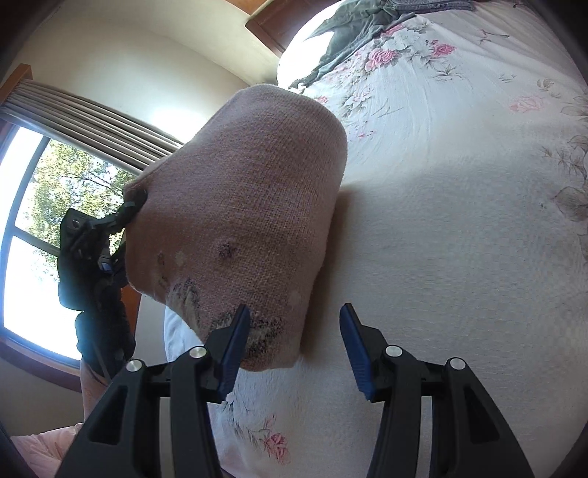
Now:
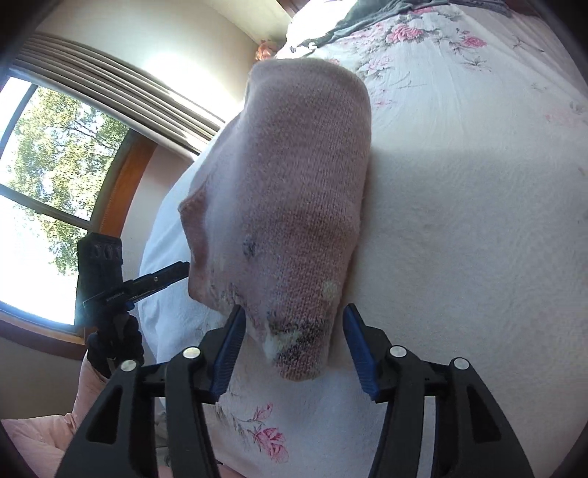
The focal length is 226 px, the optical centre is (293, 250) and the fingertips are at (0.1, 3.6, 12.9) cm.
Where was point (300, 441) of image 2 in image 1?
[294, 440]
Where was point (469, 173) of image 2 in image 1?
[424, 192]
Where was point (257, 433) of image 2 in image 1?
[266, 440]
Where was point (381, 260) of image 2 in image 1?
[348, 280]
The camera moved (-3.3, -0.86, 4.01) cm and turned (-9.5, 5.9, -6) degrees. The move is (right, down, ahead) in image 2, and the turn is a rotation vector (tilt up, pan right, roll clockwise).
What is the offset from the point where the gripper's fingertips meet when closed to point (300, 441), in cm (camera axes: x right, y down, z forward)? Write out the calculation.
Same point in image 1: (294, 440)
Lens distortion: significant, but it mostly cancels in the depth
Corrected for the turn = (294, 440) rotated by (9.5, -5.9, 6) degrees = (256, 383)
Shift in y = 383 - 441 = -58 px
Pixels from centre = 383 - 250 = 133 px
Depth = (focal length * move down - pixels from centre * move ahead) / shift = (226 * (-0.86) - 133 * 4.01) / (-58) = (-194.36 - 533.33) / (-58) = -727.69 / (-58) = 12.5 cm
Right of the camera: about 0.5 cm
Down from the camera: about 14.5 cm
Offset = (right, down, depth) - fingertips = (0.5, 14.5, 12.5) - (0.1, 3.6, 12.9) = (0.4, 10.9, -0.4) cm
Would closing now pinch that exact spot? no
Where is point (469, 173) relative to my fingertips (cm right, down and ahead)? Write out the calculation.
Same point in image 1: (424, 192)
Lens distortion: too large to triangulate
Depth by eye: about 11.7 cm
Right of the camera: about 12.5 cm
Down from the camera: about -5.4 cm
Offset = (right, down, depth) - fingertips = (12.5, -5.4, 11.7) - (0.1, 3.6, 12.9) = (12.4, -9.0, -1.2) cm
Would closing now pinch that exact spot? no
